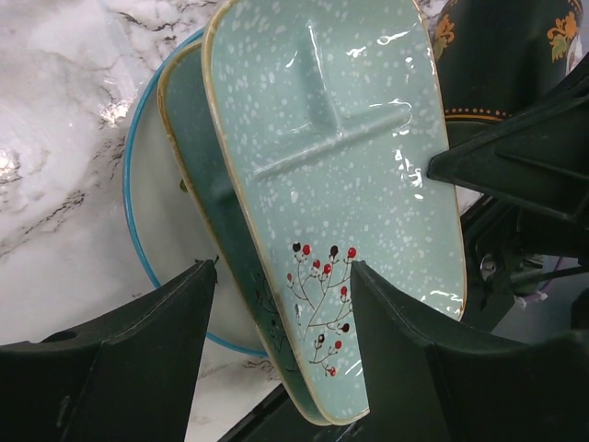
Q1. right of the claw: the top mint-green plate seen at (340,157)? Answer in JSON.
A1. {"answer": true}

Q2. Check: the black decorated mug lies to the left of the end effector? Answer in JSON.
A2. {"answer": false}

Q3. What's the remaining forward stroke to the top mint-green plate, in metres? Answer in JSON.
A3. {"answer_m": 0.068}

